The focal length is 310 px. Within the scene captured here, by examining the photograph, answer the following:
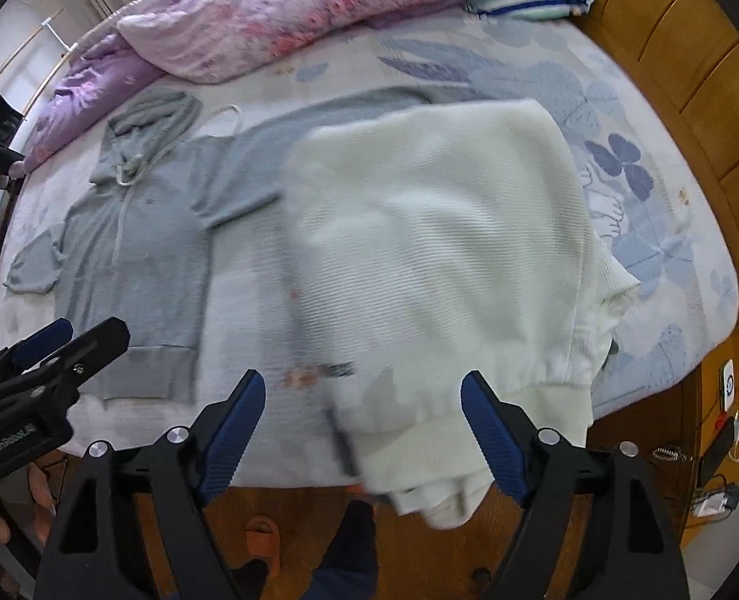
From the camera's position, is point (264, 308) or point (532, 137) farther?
point (264, 308)

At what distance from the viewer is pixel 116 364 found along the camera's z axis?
0.33 metres

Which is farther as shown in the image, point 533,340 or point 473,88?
point 473,88

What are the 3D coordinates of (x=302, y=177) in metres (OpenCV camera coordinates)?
(-0.049, -0.089, 0.206)

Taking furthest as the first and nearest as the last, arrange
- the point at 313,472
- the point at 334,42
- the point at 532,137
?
the point at 334,42 → the point at 313,472 → the point at 532,137

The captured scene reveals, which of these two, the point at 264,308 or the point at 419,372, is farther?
the point at 264,308

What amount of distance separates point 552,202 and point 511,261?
2.56 inches

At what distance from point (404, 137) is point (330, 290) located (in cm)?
12.5

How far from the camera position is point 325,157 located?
0.21m

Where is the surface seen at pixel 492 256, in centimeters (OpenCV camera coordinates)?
(8.6, -3.0, 20.1)

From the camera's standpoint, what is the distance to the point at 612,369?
296 mm

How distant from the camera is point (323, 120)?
403mm

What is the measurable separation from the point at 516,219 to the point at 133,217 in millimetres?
539

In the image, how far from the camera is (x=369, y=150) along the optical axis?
205 millimetres

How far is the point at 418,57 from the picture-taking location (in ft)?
1.45

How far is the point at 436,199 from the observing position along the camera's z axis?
0.654 ft

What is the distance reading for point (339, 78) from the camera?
43.3 cm

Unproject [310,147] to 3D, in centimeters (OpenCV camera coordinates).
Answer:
(-4.5, -11.6, 20.8)

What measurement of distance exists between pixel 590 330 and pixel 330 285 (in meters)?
0.22

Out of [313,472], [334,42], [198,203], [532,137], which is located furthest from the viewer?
[334,42]

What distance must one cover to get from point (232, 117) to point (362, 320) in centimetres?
46.6

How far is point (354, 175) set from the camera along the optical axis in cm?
20.5

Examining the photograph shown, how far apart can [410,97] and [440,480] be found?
19.87 inches
